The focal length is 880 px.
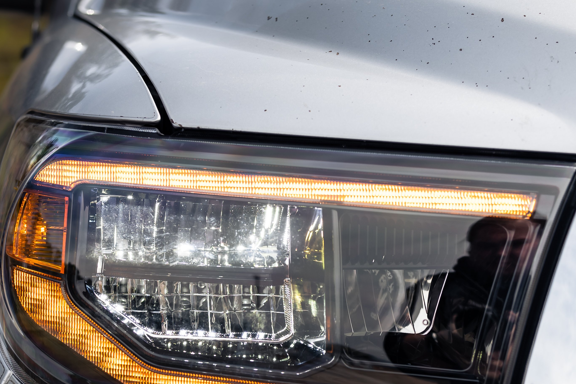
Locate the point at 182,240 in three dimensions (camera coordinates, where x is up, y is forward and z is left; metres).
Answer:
(-0.05, 0.87, 0.11)

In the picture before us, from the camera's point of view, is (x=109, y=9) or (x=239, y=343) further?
(x=109, y=9)

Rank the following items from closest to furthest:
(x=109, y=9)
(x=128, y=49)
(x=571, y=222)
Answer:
(x=571, y=222), (x=128, y=49), (x=109, y=9)

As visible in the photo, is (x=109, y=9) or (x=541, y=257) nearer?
(x=541, y=257)

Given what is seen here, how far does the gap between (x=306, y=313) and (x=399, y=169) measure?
17 centimetres

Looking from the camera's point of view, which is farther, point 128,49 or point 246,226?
point 128,49

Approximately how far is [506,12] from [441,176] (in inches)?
8.3

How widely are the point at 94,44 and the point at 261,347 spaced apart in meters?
0.47

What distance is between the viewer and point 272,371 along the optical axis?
2.81ft

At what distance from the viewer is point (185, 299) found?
0.87 m

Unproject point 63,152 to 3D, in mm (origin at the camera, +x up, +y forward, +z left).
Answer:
(40, 899, 232)

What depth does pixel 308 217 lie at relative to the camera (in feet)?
2.84

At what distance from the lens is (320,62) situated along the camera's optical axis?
3.12ft

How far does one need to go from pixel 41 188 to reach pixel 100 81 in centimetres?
15

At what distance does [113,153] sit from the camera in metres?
0.89

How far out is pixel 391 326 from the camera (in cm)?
86

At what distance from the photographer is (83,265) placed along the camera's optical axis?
0.87m

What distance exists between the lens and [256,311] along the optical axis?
2.84 ft

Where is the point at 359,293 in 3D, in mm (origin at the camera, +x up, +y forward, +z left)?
(-100, 859, -70)

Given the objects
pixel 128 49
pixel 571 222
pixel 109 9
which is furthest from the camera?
pixel 109 9

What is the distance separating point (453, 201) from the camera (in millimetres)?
857

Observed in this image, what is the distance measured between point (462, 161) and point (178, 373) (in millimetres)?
348

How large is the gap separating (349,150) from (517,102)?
0.17 meters
